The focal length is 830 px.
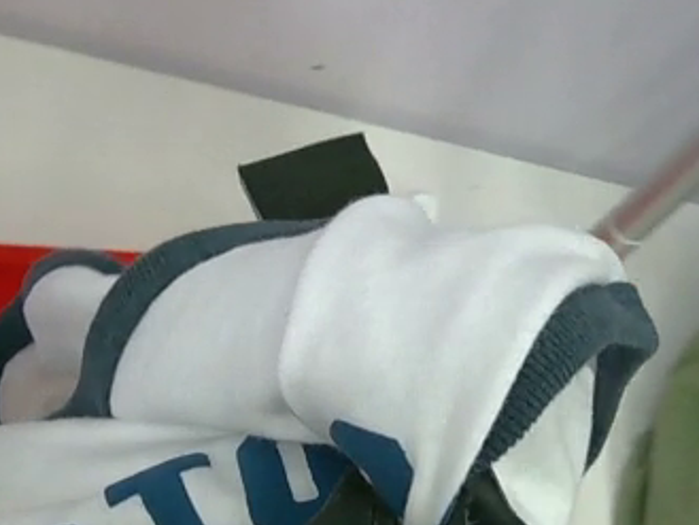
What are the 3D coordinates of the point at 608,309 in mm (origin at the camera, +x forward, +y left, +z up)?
(123, -39, -7)

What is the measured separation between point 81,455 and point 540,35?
62.4cm

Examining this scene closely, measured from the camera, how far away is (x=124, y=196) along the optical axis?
0.655m

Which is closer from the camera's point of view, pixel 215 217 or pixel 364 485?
pixel 364 485

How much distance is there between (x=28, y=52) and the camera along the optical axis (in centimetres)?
70.2

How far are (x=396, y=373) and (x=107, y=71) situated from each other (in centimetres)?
65.4

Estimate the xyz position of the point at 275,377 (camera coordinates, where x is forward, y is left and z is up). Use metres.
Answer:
(0.126, 0.011, -0.017)

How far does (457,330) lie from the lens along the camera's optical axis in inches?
4.51

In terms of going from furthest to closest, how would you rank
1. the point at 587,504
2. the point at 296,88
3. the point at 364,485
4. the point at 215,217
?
the point at 296,88 > the point at 215,217 > the point at 587,504 > the point at 364,485

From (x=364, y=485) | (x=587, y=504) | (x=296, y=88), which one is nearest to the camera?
(x=364, y=485)

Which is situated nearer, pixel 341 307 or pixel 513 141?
pixel 341 307

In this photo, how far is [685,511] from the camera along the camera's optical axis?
575 millimetres

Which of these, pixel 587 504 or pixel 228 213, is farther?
pixel 228 213

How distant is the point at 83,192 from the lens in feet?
2.125

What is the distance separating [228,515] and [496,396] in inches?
1.99

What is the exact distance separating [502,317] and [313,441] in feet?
0.124

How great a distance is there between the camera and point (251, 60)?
0.724 metres

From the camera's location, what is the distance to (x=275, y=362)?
12.6 cm

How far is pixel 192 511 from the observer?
0.131m

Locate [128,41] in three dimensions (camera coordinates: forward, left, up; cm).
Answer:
(71.3, 17.8, 17.8)

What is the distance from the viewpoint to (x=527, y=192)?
0.775m

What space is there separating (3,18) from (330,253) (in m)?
0.658

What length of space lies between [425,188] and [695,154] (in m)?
0.385
